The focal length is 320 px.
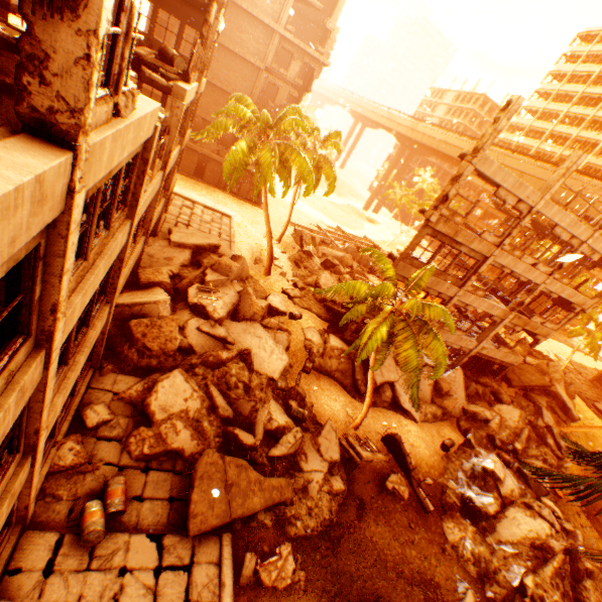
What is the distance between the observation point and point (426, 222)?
1683cm

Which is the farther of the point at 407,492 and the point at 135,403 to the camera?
the point at 407,492

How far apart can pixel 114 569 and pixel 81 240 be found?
8.16 meters

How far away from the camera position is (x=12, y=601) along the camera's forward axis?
653cm

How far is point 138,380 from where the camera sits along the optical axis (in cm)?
1219

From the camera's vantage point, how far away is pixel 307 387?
17.9 meters

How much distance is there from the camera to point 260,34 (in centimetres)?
2900

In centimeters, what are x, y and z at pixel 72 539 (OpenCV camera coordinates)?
(-580, 605, 809)

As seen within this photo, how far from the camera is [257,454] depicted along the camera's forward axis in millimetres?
11931

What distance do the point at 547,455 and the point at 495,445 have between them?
3.88 meters

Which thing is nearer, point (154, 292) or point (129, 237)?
point (129, 237)

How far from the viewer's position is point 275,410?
543 inches

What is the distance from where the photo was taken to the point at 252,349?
1522cm

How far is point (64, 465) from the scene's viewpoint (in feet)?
29.6

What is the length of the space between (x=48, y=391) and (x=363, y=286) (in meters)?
10.5

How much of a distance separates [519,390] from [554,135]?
53435 millimetres

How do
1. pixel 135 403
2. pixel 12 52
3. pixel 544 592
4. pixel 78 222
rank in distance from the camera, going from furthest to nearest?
1. pixel 544 592
2. pixel 135 403
3. pixel 12 52
4. pixel 78 222

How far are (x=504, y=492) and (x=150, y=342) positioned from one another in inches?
735

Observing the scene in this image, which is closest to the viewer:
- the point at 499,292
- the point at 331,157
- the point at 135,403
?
the point at 135,403

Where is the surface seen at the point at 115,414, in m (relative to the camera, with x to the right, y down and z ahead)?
(-6.30, 3.87, 10.90)

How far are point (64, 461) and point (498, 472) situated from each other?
753 inches

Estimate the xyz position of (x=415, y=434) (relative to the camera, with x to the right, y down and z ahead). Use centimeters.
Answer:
(644, 747, 1807)

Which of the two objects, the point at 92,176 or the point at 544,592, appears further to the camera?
the point at 544,592
